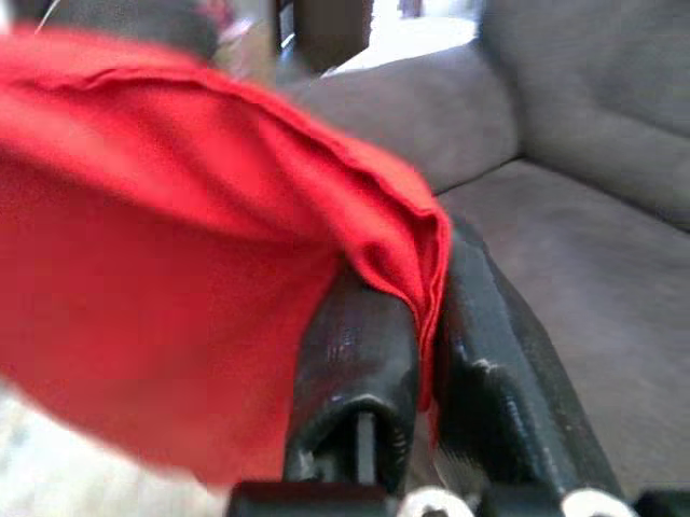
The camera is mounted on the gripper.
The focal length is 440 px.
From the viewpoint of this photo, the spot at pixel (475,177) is 73.9 cm away.
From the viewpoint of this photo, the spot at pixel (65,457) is 76.9 cm away.
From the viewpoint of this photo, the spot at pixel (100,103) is 6.7 cm away.
